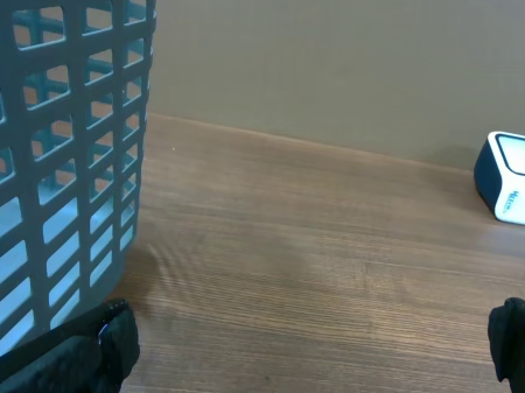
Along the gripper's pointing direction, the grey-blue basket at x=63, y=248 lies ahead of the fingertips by 10cm.
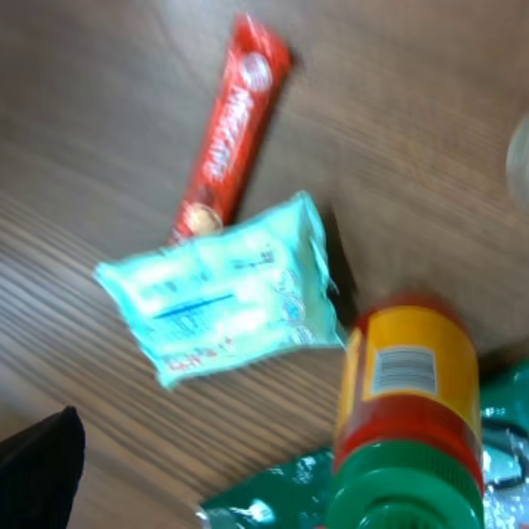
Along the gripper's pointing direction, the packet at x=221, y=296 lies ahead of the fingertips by 15cm.
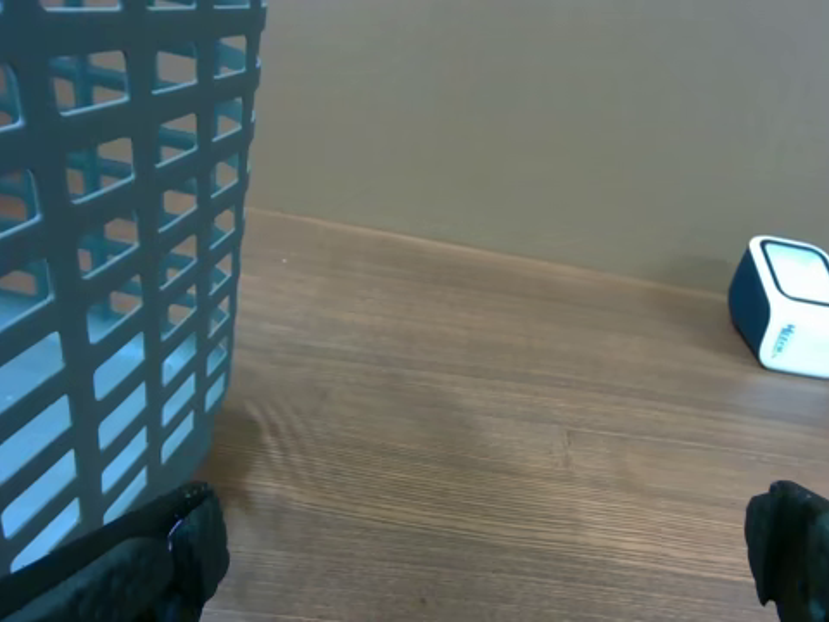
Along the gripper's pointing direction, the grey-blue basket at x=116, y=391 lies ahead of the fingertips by 9cm.
